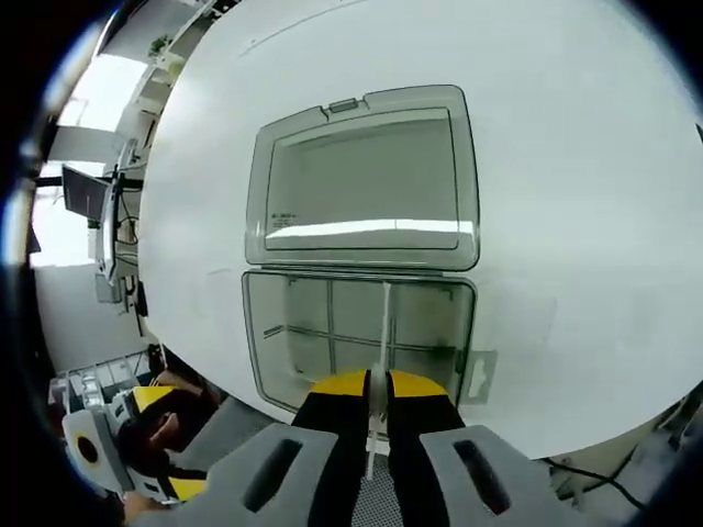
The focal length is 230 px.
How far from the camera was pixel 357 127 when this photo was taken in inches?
5.69

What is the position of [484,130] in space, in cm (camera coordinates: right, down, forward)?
(8.7, -10.5, 13.7)

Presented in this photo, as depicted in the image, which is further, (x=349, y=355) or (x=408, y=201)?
(x=349, y=355)

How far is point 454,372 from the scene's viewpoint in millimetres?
156

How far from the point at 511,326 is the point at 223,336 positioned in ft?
1.035

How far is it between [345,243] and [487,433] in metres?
0.127

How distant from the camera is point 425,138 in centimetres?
12.9

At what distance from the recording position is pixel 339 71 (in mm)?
172

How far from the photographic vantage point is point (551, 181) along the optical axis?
122mm

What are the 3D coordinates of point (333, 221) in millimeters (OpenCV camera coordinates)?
(-24, -32, 152)

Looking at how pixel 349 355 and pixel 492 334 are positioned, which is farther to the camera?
pixel 349 355

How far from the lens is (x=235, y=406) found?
25.3 cm

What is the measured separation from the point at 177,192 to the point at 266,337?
33.5 centimetres

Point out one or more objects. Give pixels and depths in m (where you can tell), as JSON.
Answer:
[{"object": "clear hinged compartment box", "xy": [363, 342]}, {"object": "thin translucent plastic divider", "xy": [383, 329], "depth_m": 0.169}]

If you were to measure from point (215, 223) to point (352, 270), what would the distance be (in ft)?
0.707

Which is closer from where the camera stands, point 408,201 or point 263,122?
point 408,201

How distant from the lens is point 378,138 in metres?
0.142

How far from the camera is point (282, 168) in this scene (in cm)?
16.3
